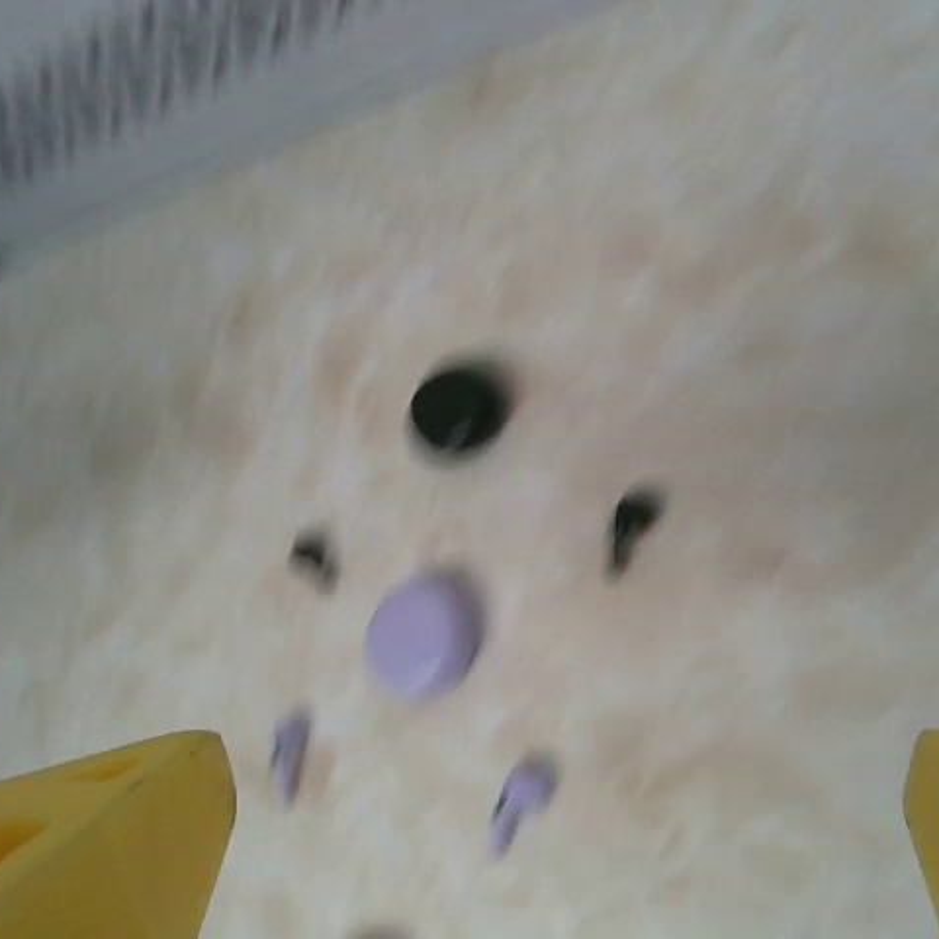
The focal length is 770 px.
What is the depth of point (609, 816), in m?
0.26
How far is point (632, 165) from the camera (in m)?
0.38
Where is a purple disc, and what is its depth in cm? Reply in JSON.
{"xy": [423, 630], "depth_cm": 30.5}
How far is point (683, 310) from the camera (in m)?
0.33
